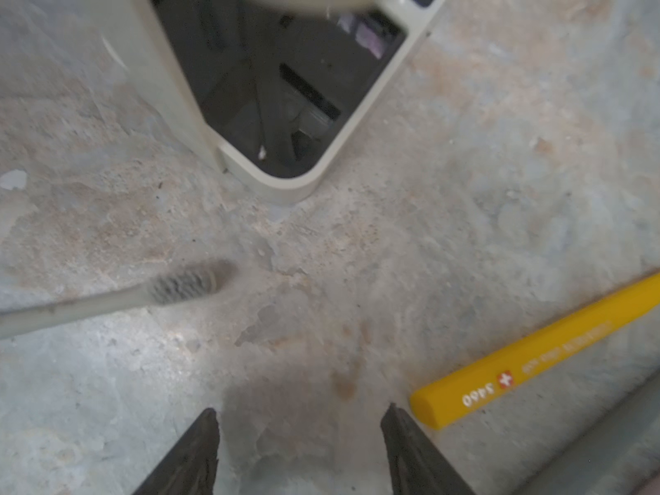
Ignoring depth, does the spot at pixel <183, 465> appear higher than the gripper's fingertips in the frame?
no
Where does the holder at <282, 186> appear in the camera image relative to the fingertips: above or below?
above
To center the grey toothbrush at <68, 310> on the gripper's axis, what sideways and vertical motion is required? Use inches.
left by 3.4 inches, up by 1.1 inches
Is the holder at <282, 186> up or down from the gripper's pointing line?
up
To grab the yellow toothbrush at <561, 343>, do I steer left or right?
right
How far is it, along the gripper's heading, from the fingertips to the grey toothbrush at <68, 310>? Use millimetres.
20 millimetres
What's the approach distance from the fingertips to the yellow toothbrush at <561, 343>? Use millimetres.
23 millimetres
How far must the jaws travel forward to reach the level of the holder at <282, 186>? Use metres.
0.030 metres
